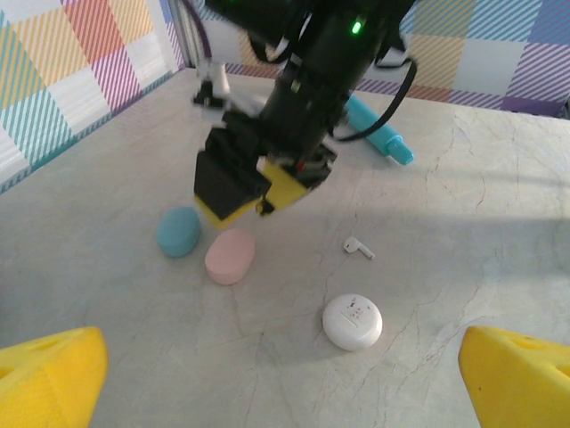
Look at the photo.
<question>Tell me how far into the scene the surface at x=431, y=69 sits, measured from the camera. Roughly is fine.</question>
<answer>approximately 627 mm</answer>
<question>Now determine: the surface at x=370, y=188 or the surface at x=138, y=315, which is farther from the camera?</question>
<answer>the surface at x=370, y=188</answer>
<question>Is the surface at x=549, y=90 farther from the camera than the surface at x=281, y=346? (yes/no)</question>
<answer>yes</answer>
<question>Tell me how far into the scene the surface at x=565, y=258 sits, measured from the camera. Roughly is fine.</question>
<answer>approximately 342 mm</answer>
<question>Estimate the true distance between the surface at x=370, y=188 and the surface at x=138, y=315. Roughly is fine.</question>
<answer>approximately 296 mm</answer>
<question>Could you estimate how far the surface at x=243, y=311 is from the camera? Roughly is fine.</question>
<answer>approximately 324 mm</answer>
